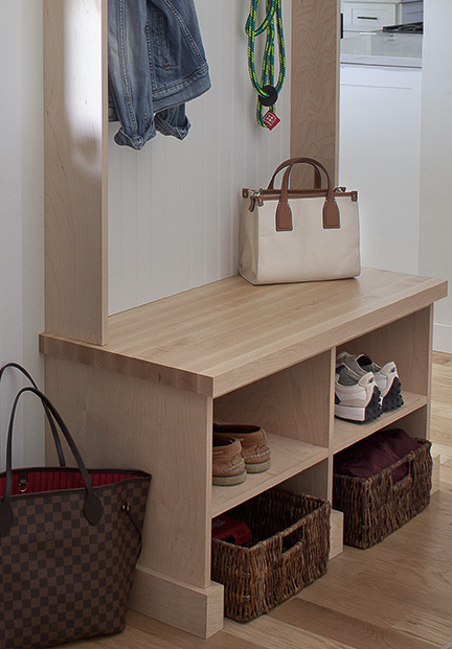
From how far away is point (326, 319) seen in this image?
2280 mm

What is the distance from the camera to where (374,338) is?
2.75 meters

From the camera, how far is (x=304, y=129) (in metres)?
2.82

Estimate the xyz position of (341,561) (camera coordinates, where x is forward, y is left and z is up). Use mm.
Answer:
(2312, -262, -537)

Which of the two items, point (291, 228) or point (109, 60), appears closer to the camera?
point (109, 60)

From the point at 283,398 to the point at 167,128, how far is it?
665 millimetres

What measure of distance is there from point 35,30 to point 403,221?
2.29 metres

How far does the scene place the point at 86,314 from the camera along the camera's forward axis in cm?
209

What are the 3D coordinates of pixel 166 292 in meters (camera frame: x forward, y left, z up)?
(2.50, 0.14, 0.08)

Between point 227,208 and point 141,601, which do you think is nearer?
point 141,601

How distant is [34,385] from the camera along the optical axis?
2.08 m

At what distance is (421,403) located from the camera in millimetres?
2662

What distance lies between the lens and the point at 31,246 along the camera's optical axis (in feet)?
7.02

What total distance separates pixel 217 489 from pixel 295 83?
4.06 ft

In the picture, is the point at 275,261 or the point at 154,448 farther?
the point at 275,261

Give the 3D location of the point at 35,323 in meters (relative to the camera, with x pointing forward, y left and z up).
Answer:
(2.17, 0.40, 0.00)

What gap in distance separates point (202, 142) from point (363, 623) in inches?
47.5

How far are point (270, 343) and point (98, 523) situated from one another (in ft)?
1.67

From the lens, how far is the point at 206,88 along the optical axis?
2.27m

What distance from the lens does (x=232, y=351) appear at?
2044 millimetres

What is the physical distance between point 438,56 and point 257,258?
1.61 m
